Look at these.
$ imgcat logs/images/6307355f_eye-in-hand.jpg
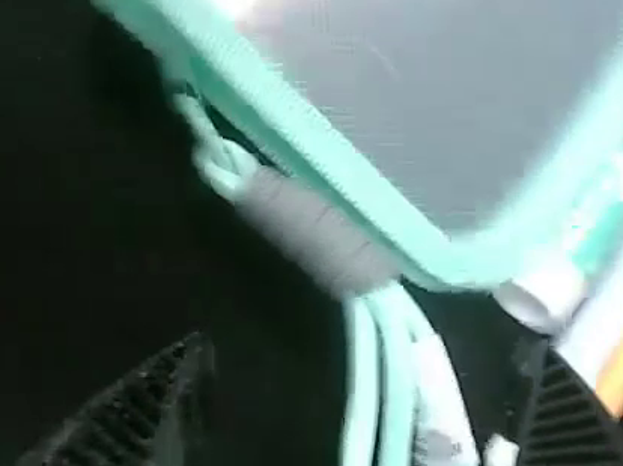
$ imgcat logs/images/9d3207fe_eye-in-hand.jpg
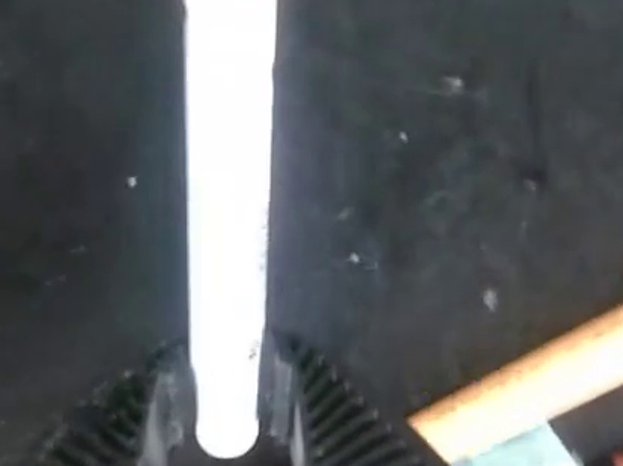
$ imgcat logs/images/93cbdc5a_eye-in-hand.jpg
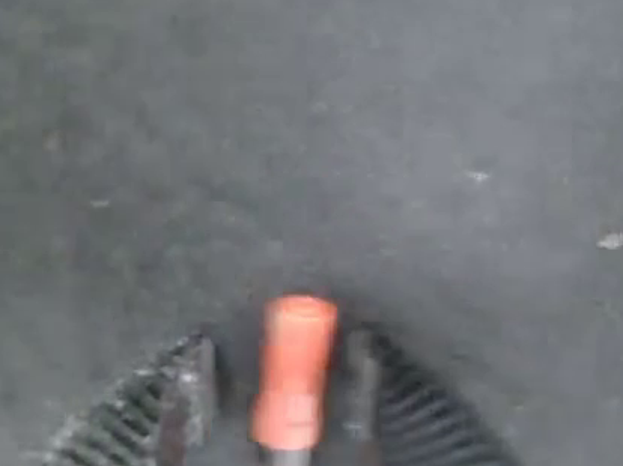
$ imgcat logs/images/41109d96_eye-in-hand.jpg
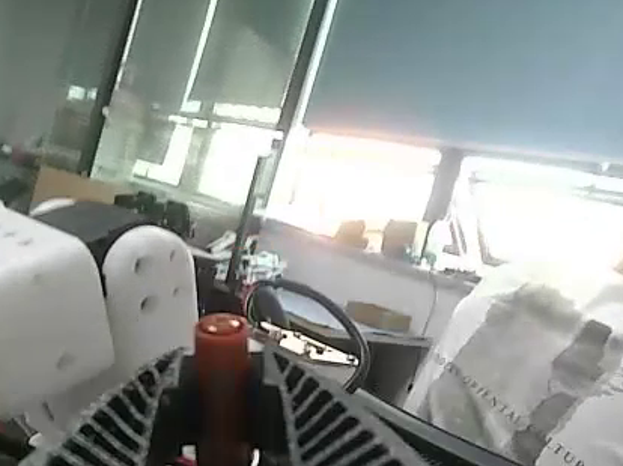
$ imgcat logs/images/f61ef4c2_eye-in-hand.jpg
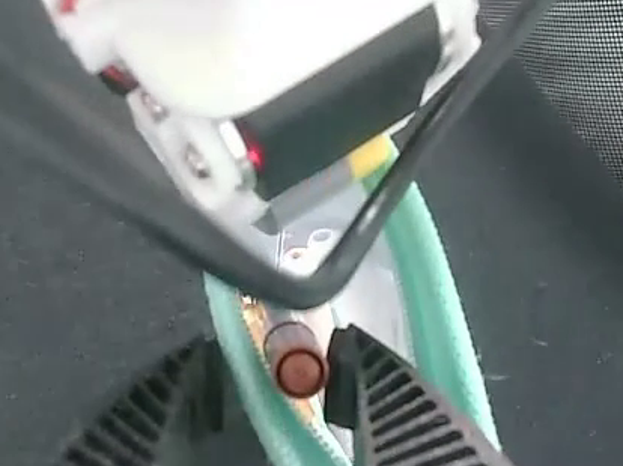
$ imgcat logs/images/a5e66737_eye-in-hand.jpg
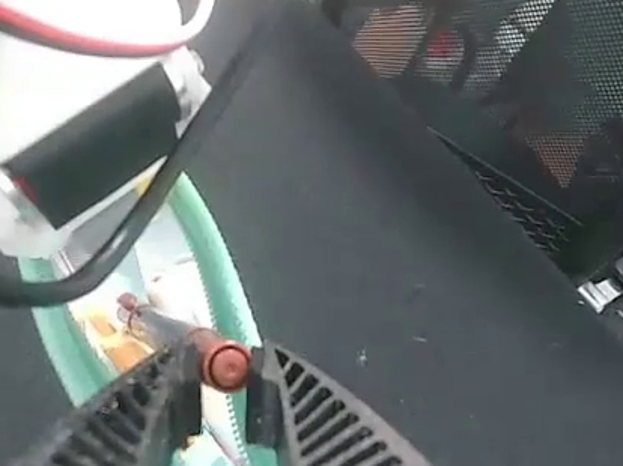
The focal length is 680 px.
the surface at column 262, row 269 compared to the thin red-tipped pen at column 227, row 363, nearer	thin red-tipped pen at column 227, row 363
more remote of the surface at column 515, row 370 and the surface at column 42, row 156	surface at column 515, row 370
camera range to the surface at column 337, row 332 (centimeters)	39.4
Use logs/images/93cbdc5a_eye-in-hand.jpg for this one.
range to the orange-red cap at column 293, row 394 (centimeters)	11.3
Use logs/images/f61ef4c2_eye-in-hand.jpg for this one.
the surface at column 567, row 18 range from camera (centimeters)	60.0
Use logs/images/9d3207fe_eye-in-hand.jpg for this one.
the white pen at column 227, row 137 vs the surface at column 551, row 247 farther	surface at column 551, row 247
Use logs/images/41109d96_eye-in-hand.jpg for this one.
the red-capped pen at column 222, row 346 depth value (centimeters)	12.8
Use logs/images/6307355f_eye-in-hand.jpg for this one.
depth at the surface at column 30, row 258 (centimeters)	16.2
